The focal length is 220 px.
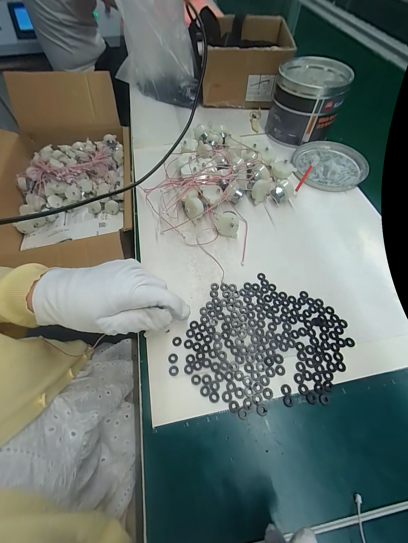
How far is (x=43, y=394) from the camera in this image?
0.678ft

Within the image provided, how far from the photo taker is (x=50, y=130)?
2.052 ft

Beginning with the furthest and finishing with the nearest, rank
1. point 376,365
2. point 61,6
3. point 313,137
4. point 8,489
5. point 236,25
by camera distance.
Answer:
point 61,6, point 236,25, point 313,137, point 376,365, point 8,489

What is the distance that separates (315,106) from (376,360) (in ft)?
1.340

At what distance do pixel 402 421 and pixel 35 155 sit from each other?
0.889 metres

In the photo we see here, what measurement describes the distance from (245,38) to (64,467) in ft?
2.852

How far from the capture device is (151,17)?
456 millimetres

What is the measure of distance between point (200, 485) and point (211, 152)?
0.443m

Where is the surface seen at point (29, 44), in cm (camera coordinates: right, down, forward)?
(-82.5, -107.5, 105.6)

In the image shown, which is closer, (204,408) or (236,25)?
(204,408)

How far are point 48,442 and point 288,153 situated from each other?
54.1cm

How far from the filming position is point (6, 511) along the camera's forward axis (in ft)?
0.480

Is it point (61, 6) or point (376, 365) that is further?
point (61, 6)

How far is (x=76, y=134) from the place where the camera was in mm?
638

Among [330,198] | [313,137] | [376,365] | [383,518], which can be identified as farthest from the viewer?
[313,137]

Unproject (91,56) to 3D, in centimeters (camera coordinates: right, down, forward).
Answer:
(-46.7, -89.8, 92.8)

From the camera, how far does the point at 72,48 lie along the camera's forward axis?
875 millimetres

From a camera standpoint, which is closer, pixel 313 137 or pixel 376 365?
pixel 376 365

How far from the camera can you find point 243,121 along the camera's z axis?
50.2 centimetres

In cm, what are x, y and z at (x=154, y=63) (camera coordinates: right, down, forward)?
(-11.8, -49.2, 52.7)

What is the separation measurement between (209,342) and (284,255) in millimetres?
164

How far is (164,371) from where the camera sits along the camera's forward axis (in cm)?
24.2

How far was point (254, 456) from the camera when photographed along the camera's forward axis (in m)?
0.208
